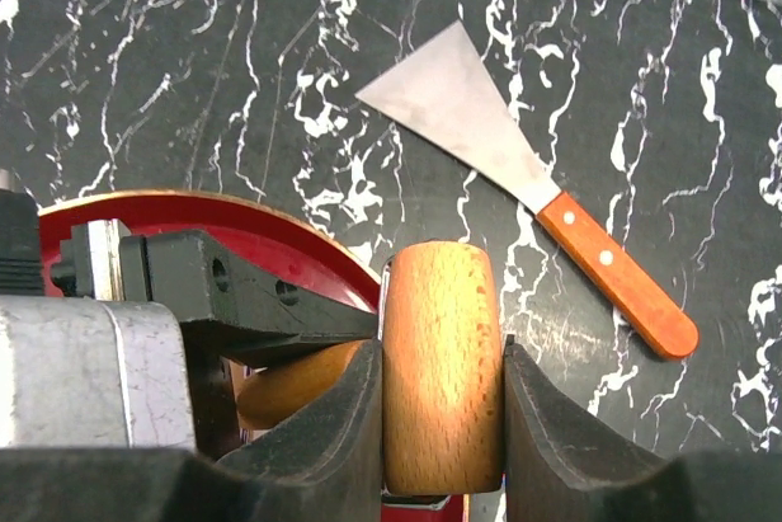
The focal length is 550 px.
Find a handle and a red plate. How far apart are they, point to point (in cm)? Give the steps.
Handle: at (636, 295), depth ~ 30.7 cm
Red plate: at (282, 244), depth ~ 30.1 cm
Offset across the image ~ 19.8 cm
Depth offset = 30.7 - 30.1 = 0.6 cm
Total distance = sqrt(offset across the image**2 + depth offset**2) = sqrt(19.8**2 + 0.6**2) = 19.8 cm
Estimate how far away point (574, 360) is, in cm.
31.2
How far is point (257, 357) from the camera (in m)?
0.16
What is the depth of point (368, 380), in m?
0.11
